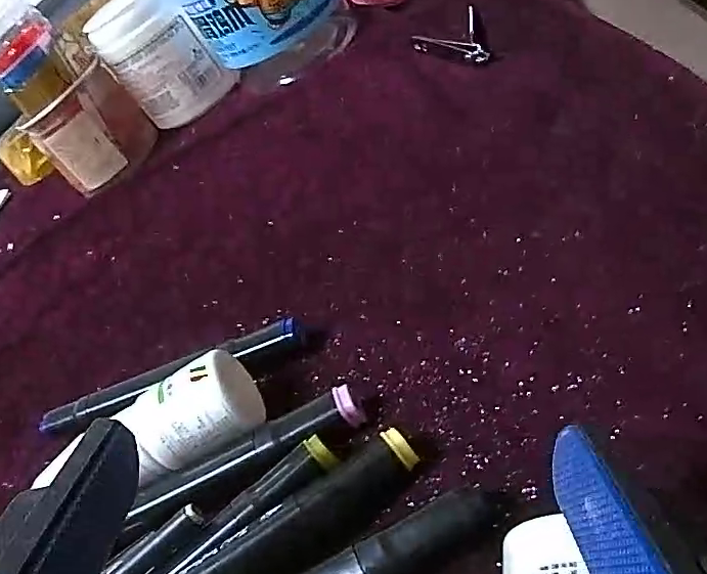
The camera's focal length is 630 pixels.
### How far from the camera would you say pixel (x=90, y=389) is? (in mm)
~300 mm

### How far away does pixel (x=149, y=240) sit from the point where this was shot? (in mm)
~367 mm

### Camera-wise, pixel (x=341, y=223) or pixel (x=502, y=468), which is closer?
pixel (x=502, y=468)

### Report the depth value at pixel (x=248, y=526). (in mm)
~181 mm

### please estimate depth for pixel (x=332, y=500)
(in mm)
~178 mm

